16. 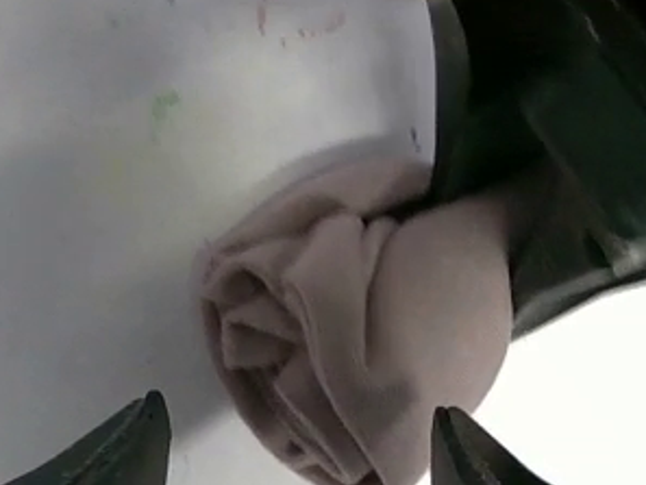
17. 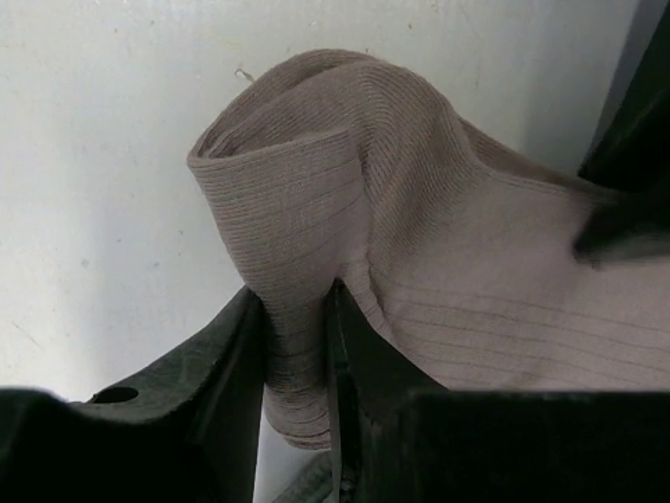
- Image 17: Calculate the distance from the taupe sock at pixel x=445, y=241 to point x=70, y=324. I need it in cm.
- approximately 11.7 cm
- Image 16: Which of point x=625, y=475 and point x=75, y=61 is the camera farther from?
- point x=625, y=475
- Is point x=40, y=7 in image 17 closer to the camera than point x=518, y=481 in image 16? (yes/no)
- no
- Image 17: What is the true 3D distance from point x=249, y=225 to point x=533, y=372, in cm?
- approximately 9.9 cm
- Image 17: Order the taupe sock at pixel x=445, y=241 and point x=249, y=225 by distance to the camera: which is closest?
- point x=249, y=225
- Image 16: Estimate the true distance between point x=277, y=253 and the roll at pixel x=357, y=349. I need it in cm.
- approximately 2.6 cm
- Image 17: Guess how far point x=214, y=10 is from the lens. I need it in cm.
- approximately 13.5 cm
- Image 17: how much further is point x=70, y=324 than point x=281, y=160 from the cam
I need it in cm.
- approximately 4.6 cm
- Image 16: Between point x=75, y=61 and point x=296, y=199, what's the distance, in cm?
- approximately 5.3 cm
